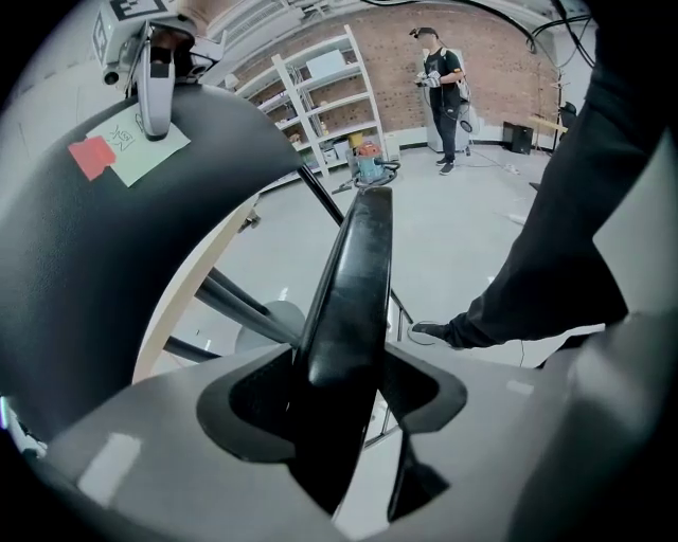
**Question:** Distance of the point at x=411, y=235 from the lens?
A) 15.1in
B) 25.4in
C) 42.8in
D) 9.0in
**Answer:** C)

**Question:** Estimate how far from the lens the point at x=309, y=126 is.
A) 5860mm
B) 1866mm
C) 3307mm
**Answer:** B)

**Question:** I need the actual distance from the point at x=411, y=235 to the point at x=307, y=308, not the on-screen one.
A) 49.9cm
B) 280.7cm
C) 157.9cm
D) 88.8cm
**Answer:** D)

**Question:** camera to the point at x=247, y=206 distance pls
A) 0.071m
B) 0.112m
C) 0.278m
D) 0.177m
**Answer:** C)

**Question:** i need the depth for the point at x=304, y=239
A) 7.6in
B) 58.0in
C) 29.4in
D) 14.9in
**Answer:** B)

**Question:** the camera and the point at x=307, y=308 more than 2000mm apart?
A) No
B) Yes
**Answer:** A)

